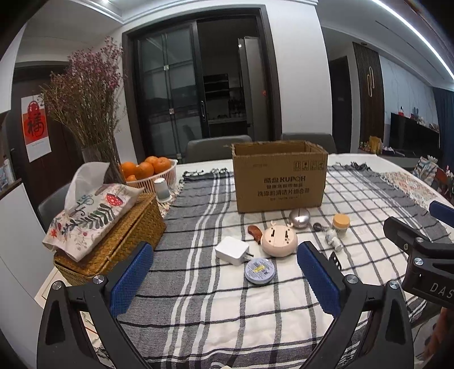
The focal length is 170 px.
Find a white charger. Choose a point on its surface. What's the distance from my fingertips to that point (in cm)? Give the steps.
Where the fingertips would meet: pixel (224, 238), depth ≈ 13.1 cm
White charger: pixel (232, 250), depth ≈ 30.3 cm
Ahead = object depth − fingertip depth = 30.3 − 13.1 = 17.2 cm
Right of the fingertips ≈ 1.3 cm
Down from the fingertips ≈ 7.0 cm
Distance = √(ahead² + right² + down²) = √(17.2² + 1.3² + 7.0²) = 18.6 cm
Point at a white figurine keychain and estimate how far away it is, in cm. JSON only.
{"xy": [332, 240], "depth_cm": 28.3}
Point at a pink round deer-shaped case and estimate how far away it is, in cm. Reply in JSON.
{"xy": [279, 238], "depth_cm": 29.9}
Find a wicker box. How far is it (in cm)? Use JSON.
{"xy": [113, 244], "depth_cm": 23.0}
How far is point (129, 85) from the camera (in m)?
1.38
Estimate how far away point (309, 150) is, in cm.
46.2
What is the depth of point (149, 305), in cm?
22.4
